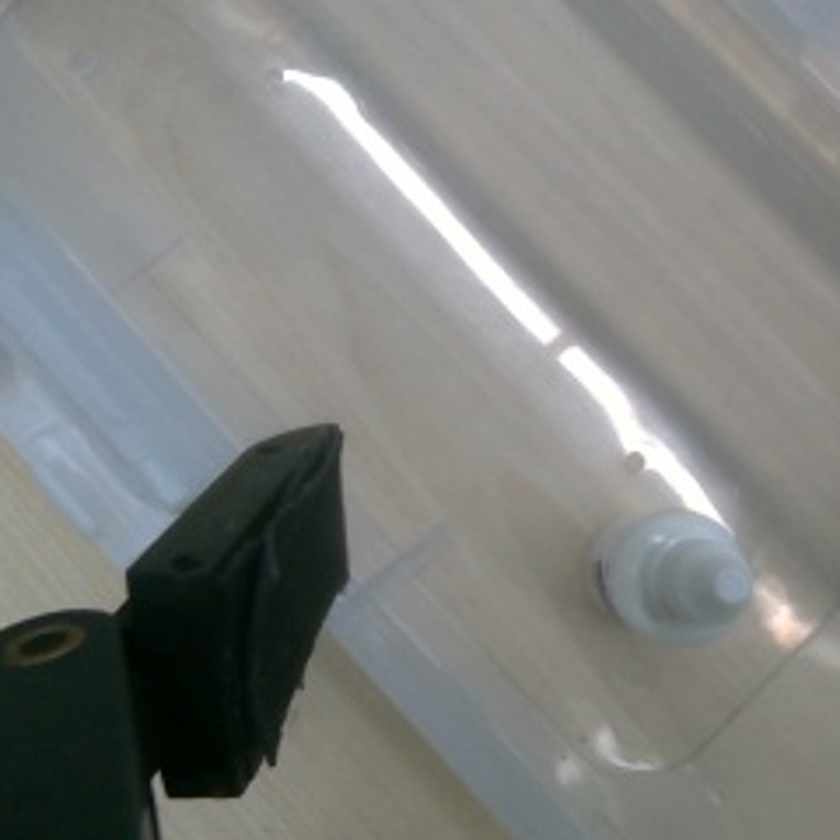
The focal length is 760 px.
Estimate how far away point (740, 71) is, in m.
0.248
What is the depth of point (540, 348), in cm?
23.1
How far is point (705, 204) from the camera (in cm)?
24.1
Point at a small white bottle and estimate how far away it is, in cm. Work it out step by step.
Position in the image: (670, 579)
Edges: (654, 512), (694, 642)
Size in the image = √((694 − 654)² + (642 − 512)²) = 136 px
Actual size ≈ 3.0 cm
Distance from the camera = focal length × actual size / size in the image = 760 × 3.0 / 136 = 16.8 cm
